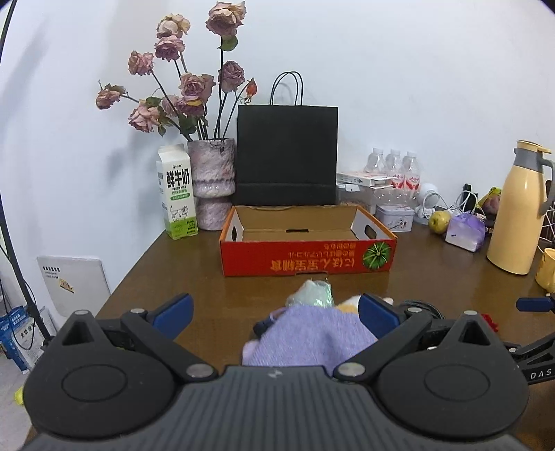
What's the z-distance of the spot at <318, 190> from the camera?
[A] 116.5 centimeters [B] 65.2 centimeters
[B]
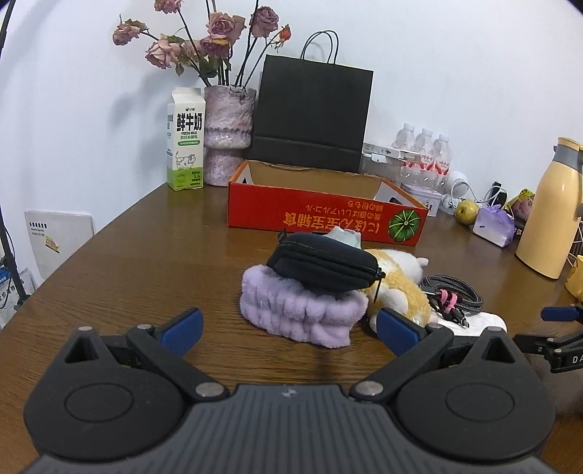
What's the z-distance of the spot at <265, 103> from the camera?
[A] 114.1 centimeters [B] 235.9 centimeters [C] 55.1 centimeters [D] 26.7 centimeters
[C]
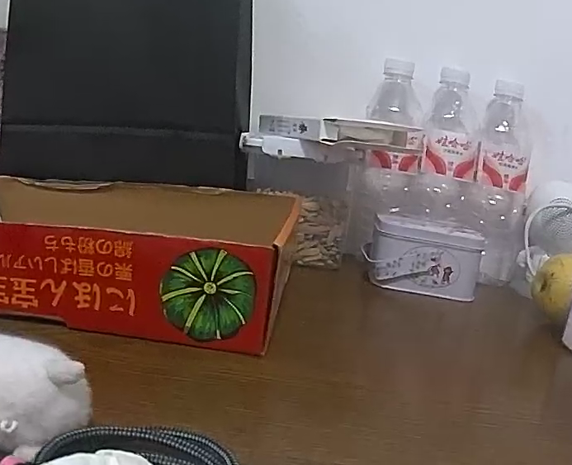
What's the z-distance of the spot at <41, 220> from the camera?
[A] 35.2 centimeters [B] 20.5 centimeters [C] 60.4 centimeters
[C]
